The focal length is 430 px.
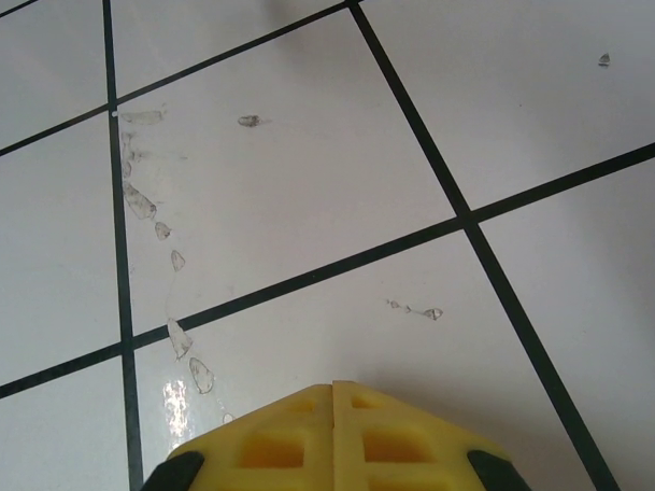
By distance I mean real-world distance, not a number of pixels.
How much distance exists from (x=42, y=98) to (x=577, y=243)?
0.207 metres

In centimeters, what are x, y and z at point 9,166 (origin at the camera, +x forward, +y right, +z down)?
(16.5, -12.6, -3.1)

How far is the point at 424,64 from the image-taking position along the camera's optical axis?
5.41 inches

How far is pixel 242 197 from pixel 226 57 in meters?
0.066

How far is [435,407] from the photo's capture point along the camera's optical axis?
0.095 metres

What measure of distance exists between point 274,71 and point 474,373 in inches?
4.69

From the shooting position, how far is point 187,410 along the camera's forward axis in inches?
4.24

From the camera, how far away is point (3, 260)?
14.5 cm

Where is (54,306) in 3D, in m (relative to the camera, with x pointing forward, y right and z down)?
(0.131, -0.086, 0.019)

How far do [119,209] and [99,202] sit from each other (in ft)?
0.033

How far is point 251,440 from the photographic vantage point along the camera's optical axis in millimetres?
69

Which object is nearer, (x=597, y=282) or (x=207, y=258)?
(x=597, y=282)

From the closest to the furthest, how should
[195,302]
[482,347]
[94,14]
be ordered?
[482,347]
[195,302]
[94,14]

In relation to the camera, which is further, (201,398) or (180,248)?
(180,248)

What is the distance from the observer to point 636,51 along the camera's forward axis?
12.1 cm

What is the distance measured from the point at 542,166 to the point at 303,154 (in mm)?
68

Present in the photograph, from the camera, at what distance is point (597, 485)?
8.3cm

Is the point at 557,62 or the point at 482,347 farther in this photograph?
the point at 557,62

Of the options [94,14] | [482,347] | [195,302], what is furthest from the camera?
[94,14]

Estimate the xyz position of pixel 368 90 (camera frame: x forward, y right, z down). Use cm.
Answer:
(13.8, 1.3, -5.0)

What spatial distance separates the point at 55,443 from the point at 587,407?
132 mm

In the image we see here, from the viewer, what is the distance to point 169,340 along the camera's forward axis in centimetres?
11.7

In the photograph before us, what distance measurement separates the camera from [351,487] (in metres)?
0.055
